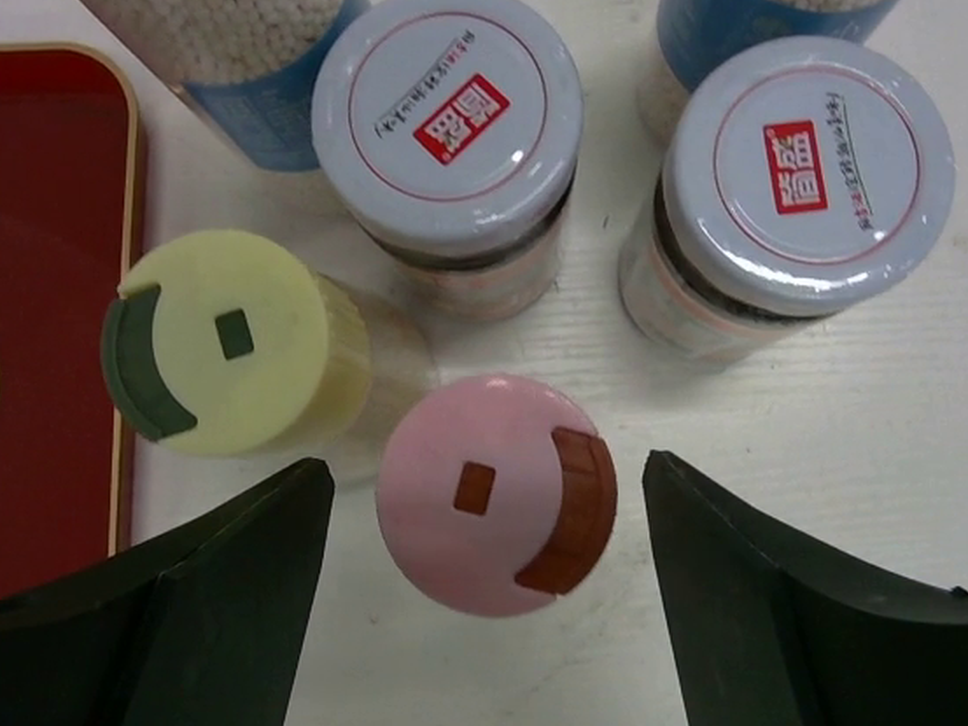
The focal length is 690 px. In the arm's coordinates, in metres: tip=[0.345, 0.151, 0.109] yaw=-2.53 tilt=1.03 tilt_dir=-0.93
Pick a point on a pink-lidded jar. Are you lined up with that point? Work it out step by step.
Pink-lidded jar: pixel (494, 497)
Going straight down, the gripper lands at: (485, 471)
Error right in the image ≈ 0.003 m
Error up in the image ≈ -0.006 m
Image right, in the arm's axes = (cos(yaw), sin(yaw)) = (cos(-2.53), sin(-2.53)) = (-0.819, -0.574)
Image up, in the arm's axes = (-sin(yaw), cos(yaw)) = (0.574, -0.819)
Move = error right × image right + error up × image up = 0.003 × (-0.819, -0.574) + (-0.006) × (0.574, -0.819) = (-0.006, 0.003) m
Target = tip + move = (0.345, 0.151) + (-0.006, 0.003) = (0.339, 0.154) m
Distance to move = √((-0.006)² + 0.003²) = 0.007 m
Lined up (within 0.02 m)? 0.007 < 0.02, so yes
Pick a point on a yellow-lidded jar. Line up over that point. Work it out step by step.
Yellow-lidded jar: pixel (226, 345)
Going straight down, the gripper lands at: (485, 471)
Error right in the image ≈ -0.049 m
Error up in the image ≈ 0.024 m
Image right, in the arm's axes = (cos(yaw), sin(yaw)) = (cos(-2.53), sin(-2.53)) = (-0.819, -0.574)
Image up, in the arm's axes = (-sin(yaw), cos(yaw)) = (0.574, -0.819)
Move = error right × image right + error up × image up = -0.049 × (-0.819, -0.574) + 0.024 × (0.574, -0.819) = (0.054, 0.008) m
Target = tip + move = (0.345, 0.151) + (0.054, 0.008) = (0.399, 0.159) m
Distance to move = √(0.054² + 0.008²) = 0.055 m
Already lined up (within 0.02 m)? 0.055 ≥ 0.02, so no
